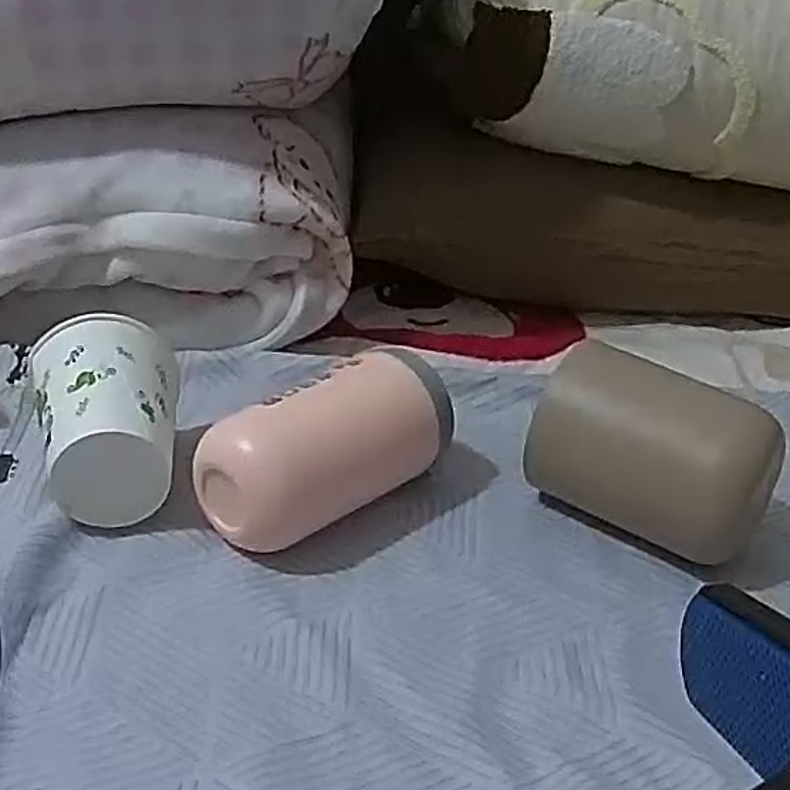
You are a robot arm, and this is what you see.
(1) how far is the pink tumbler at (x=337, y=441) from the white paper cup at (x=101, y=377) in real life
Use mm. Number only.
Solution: 103
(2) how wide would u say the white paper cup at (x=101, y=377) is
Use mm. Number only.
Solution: 56
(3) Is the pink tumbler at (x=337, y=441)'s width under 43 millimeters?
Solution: no
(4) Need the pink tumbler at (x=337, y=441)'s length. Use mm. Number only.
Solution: 118
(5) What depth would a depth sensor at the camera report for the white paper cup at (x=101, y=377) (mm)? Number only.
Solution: 435
